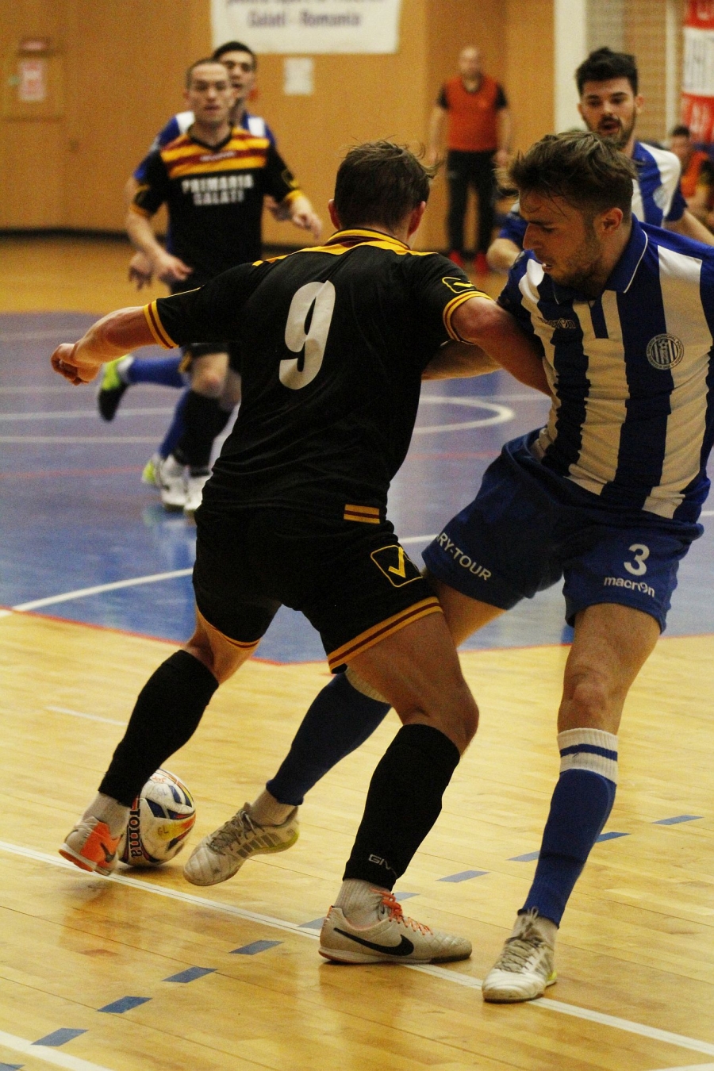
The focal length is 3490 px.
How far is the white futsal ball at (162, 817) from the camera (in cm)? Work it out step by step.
Edge pixels: (176, 776), (129, 865)
Physical size ≈ 23.1 cm
Apparent size = sqrt((176 - 129)^2 + (865 - 776)^2) = 101 px
Depth = focal length * physical size / apparent size = 3490 * 23.1 / 101 = 798.2 cm
